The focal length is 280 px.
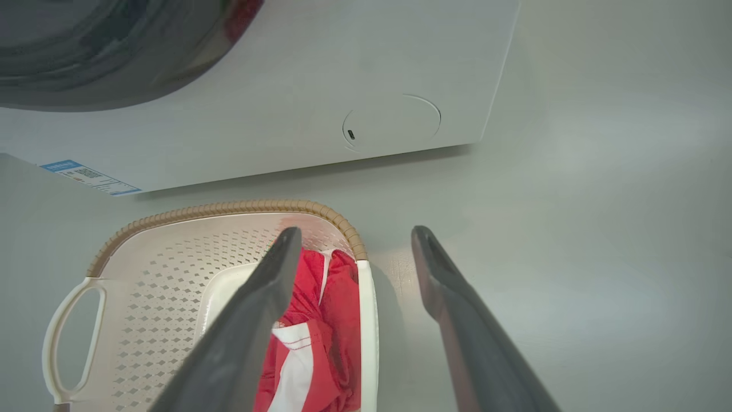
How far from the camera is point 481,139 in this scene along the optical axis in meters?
0.335

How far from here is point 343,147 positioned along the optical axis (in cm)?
33.6

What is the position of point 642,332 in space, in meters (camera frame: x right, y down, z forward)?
(0.257, 0.099, 0.249)

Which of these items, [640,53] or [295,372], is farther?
[640,53]

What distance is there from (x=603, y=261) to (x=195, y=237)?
1.435 ft

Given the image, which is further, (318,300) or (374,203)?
(374,203)

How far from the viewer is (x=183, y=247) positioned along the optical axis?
32.2 centimetres

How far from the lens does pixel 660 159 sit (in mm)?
298

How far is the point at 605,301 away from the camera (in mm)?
266

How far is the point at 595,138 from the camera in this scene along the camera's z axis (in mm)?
325

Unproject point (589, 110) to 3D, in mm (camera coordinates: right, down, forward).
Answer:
(277, -142, 339)

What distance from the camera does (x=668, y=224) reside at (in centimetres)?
27.4

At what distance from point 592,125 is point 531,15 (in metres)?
0.216

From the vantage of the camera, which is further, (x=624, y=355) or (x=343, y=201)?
(x=343, y=201)

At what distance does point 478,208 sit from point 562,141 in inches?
5.15

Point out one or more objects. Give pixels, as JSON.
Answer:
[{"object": "basket", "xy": [229, 206]}]

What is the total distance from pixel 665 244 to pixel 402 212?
272mm

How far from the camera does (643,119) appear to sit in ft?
1.041
